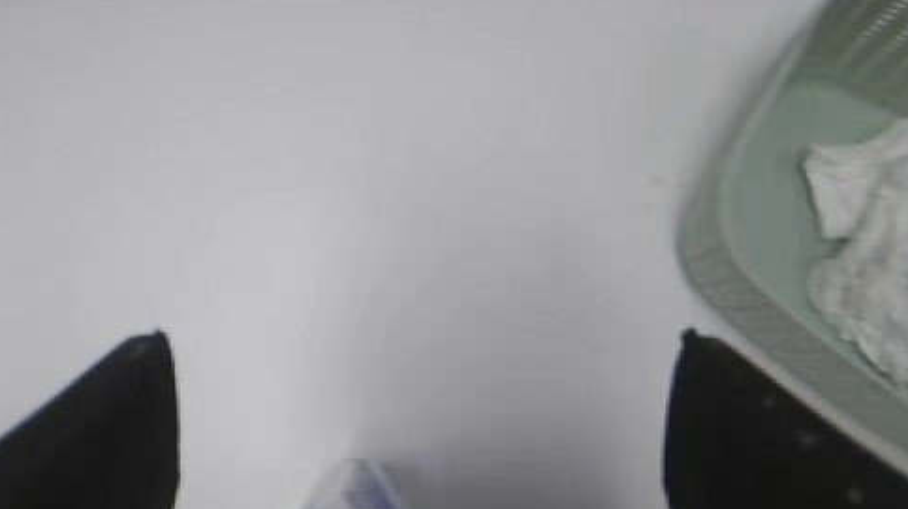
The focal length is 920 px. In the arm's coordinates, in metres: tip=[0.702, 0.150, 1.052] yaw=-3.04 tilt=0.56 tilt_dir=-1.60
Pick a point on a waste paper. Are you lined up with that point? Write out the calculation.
Waste paper: pixel (890, 233)
Where the gripper would land: (358, 364)
Error right in the image ~ 0.235 m
Error up in the image ~ 0.059 m
Image right, in the arm's axes = (cos(yaw), sin(yaw)) = (cos(-3.04), sin(-3.04)) = (-0.995, -0.101)
Image up, in the arm's axes = (-sin(yaw), cos(yaw)) = (0.101, -0.995)
Move = error right * image right + error up * image up = 0.235 * (-0.995, -0.101) + 0.059 * (0.101, -0.995) = (-0.228, -0.082) m
Goal = tip + move = (0.702, 0.150) + (-0.228, -0.082) = (0.474, 0.068) m
Distance to move = sqrt((-0.228)**2 + (-0.082)**2) = 0.242 m
Lined up (within 0.02 m)? 0.242 >= 0.02, so no
